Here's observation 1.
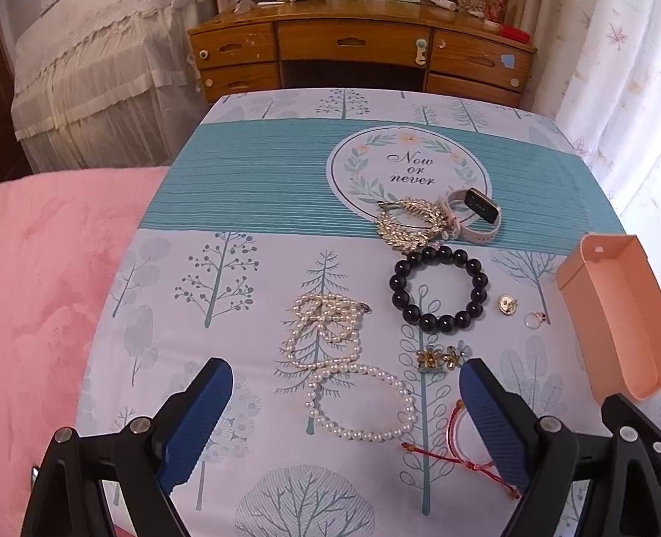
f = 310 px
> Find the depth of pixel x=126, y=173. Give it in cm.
It's roughly 61.7 cm from the lens.
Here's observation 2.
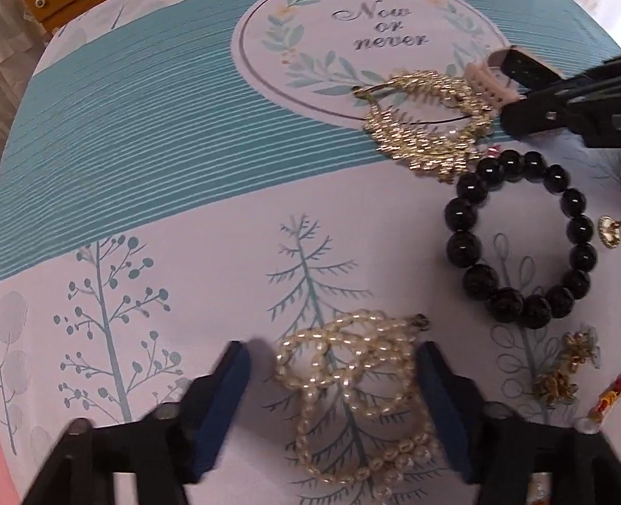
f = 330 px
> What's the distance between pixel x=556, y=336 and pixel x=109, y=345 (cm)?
About 21.5 cm, straight-line.
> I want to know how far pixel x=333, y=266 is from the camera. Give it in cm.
13.7 cm, roughly.
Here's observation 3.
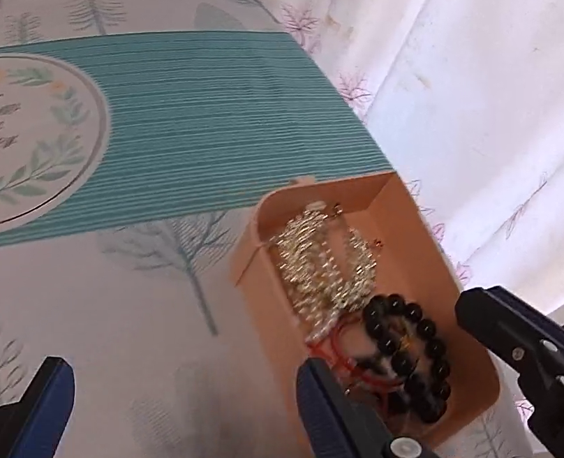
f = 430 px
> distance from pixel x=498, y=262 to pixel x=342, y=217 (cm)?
~20.3 cm
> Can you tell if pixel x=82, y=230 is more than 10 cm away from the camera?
Yes.
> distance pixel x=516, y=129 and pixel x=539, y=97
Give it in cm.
Estimated: 4.6 cm.
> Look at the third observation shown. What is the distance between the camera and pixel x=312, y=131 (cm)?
It's 38.3 cm away.
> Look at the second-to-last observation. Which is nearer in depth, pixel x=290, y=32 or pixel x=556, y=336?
Pixel x=556, y=336 is in front.
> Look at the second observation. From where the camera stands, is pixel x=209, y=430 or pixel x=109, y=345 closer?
I'd say pixel x=209, y=430.
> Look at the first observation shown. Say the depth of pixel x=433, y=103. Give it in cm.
Its depth is about 46.4 cm.
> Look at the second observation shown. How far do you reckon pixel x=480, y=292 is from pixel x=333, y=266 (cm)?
I get 6.3 cm.
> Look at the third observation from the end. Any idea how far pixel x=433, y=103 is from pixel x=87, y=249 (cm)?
They're about 72.5 cm apart.
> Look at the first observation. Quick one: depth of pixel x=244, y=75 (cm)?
Estimated at 94.1 cm.
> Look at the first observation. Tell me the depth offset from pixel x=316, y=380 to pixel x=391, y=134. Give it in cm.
By about 18.1 cm.
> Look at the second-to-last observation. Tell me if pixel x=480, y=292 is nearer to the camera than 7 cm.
No.
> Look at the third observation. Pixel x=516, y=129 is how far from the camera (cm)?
Roughly 39.8 cm from the viewpoint.
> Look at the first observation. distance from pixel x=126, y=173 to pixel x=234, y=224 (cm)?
approx 53.0 cm
